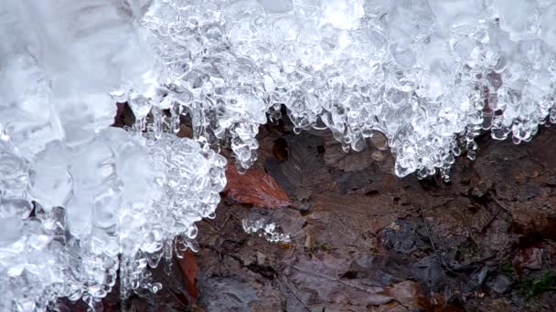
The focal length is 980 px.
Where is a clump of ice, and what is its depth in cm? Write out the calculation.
Pixel: (265, 230)
Edges: (241, 221), (291, 240)
Size in pixels = √((291 − 241)² + (240 − 221)²) = 53 px
Physical size ≈ 4.2 cm
Distance = focal length × physical size ÷ size in pixels = 980 × 4.2 ÷ 53 = 77.7 cm
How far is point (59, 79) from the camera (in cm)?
69.4
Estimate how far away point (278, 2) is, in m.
0.704
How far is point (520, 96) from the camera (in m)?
0.767
